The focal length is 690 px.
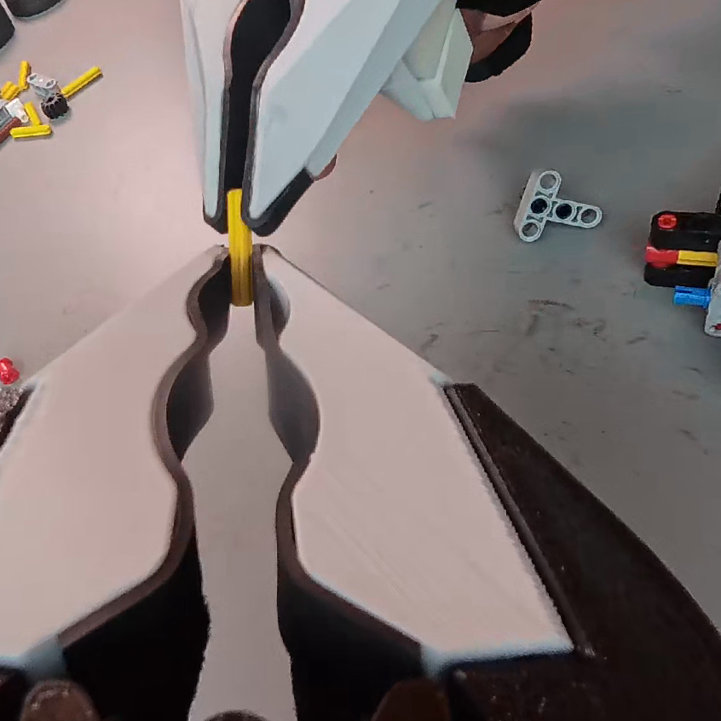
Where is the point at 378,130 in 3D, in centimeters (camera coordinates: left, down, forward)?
(-0.5, -9.4, 27.8)

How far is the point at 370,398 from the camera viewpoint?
3.80 inches

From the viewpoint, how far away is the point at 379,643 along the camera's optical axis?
2.76 inches

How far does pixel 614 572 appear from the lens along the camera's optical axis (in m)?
0.078

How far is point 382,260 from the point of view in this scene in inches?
9.60

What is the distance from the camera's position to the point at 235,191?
0.135 meters

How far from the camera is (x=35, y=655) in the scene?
0.061 metres

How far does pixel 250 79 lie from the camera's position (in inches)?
5.54

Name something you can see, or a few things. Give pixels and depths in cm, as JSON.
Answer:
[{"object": "grey tabletop", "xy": [412, 227], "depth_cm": 24.9}, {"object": "yellow axle", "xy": [239, 250], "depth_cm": 13.6}, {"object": "grey T-shaped beam", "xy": [554, 211], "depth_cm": 23.0}]

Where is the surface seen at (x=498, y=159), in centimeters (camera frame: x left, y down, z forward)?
(-4.7, -7.4, 25.8)

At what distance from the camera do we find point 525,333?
8.65 inches
